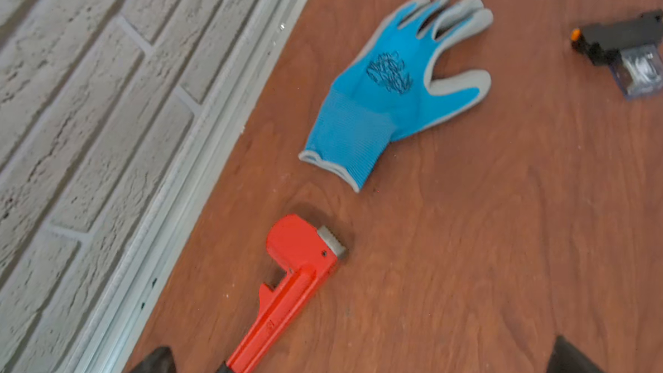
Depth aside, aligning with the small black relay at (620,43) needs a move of 22 centimeters right and 1 centimeter up.
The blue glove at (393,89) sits 28 centimeters from the gripper's fingertips.
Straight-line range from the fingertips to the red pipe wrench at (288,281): 20 centimeters.
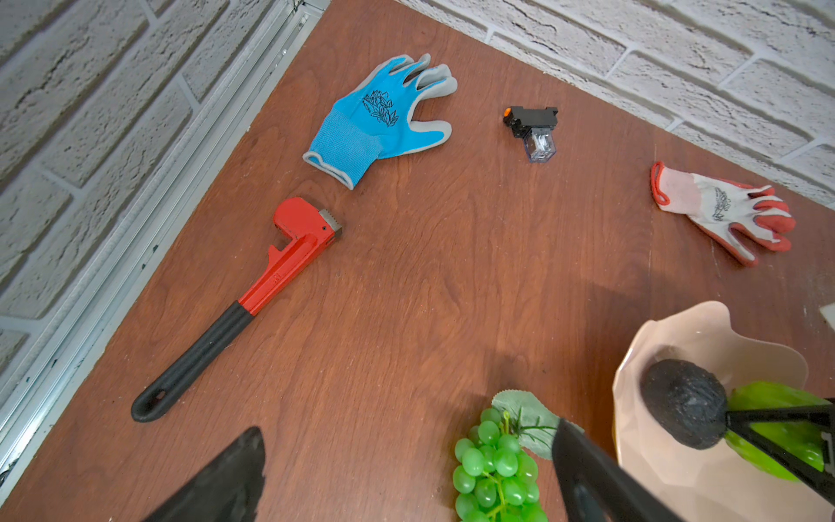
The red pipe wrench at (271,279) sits 23 centimeters from the gripper's fingertips.
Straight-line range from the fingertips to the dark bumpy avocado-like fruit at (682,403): 32 centimeters.
